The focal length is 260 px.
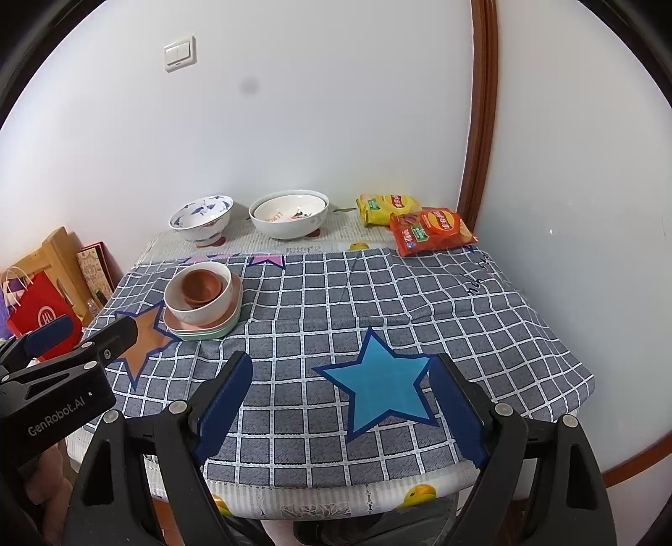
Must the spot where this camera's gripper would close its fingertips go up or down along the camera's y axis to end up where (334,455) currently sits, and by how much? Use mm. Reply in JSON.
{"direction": "down", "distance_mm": 161}

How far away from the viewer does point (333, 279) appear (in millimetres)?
486

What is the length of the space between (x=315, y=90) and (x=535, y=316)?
73.0cm

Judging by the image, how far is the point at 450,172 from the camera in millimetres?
692

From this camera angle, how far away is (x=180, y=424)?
6.4 centimetres

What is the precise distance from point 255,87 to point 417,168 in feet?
1.655

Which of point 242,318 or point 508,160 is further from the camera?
point 508,160

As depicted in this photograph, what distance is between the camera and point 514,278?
1.932 ft

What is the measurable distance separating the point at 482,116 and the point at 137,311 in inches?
38.08

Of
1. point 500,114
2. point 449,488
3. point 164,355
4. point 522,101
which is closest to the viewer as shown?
point 449,488

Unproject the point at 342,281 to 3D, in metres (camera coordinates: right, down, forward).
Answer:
(0.003, -0.009, 0.482)

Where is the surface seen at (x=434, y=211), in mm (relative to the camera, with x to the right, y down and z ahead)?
(219, -176, 562)

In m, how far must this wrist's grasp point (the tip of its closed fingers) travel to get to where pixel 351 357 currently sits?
0.242

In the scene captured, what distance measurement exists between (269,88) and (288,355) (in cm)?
61.9

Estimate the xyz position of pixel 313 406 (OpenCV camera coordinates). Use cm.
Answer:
(-3.5, 15.3, 30.5)

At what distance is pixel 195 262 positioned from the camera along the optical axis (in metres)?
0.513

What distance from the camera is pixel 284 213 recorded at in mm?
666

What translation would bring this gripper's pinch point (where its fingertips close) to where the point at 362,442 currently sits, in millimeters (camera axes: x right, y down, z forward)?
(25, 149, 139)

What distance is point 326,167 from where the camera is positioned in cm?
65.1

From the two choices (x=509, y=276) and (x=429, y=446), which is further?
(x=509, y=276)

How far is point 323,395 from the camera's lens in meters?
0.315

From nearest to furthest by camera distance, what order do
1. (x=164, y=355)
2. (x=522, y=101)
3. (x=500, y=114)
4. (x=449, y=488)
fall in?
1. (x=449, y=488)
2. (x=164, y=355)
3. (x=522, y=101)
4. (x=500, y=114)

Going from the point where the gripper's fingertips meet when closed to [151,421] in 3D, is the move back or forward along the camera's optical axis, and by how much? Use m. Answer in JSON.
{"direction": "back", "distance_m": 0.067}

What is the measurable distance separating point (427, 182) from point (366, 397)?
2.125 ft

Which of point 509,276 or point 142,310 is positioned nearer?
point 142,310

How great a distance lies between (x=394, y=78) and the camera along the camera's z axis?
50.3cm

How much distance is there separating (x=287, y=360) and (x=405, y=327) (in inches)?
7.48
